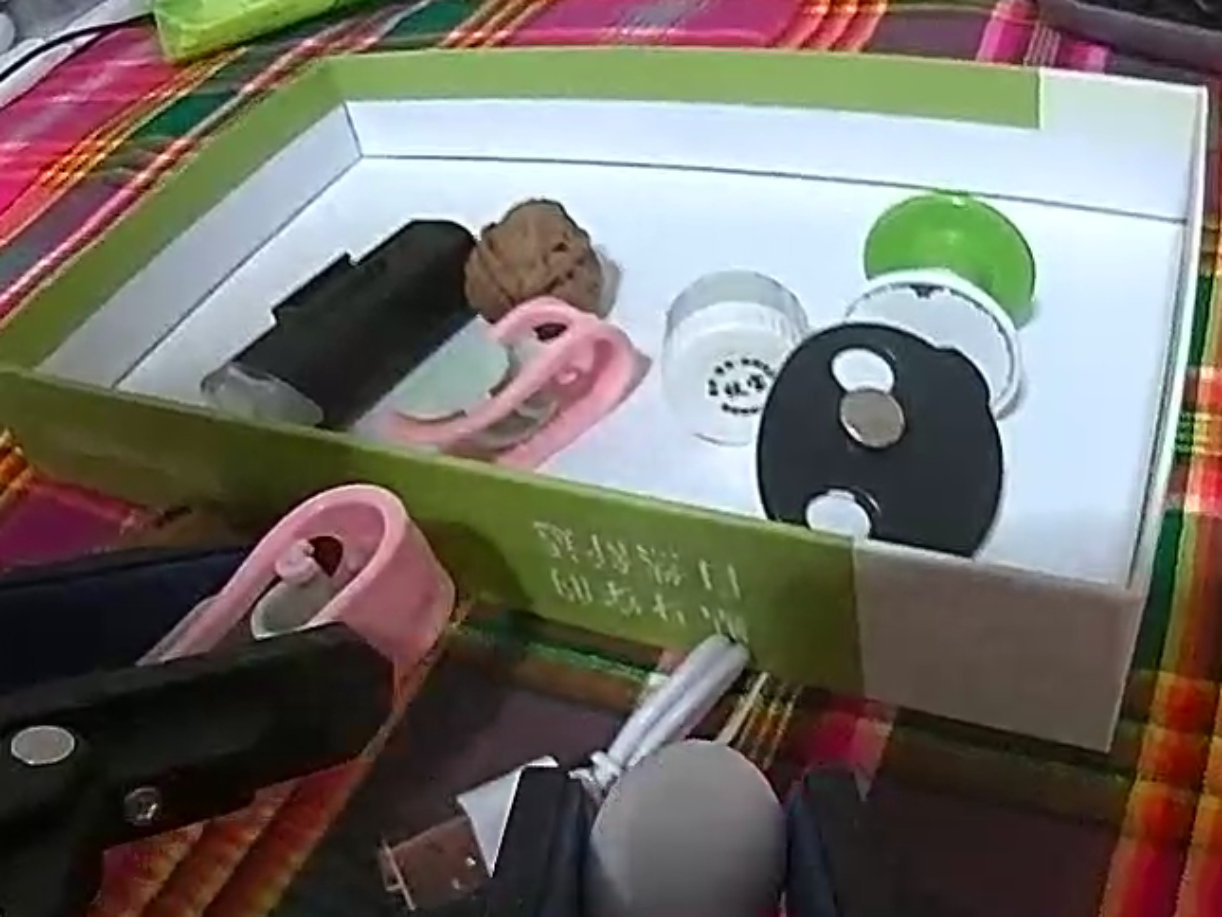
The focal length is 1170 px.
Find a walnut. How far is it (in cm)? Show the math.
Position in the image: (539, 252)
Edge pixels: (467, 264), (595, 251)
Apparent size = sqrt((595 - 467)**2 + (264 - 251)**2) = 129 px
Real size ~ 2.7 cm
Distance = focal length * real size / apparent size = 1170 * 2.7 / 129 = 24.5 cm
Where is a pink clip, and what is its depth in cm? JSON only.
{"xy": [580, 364], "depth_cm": 21.9}
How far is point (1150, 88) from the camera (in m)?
0.22
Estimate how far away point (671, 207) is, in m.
0.28
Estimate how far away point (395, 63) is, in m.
0.30
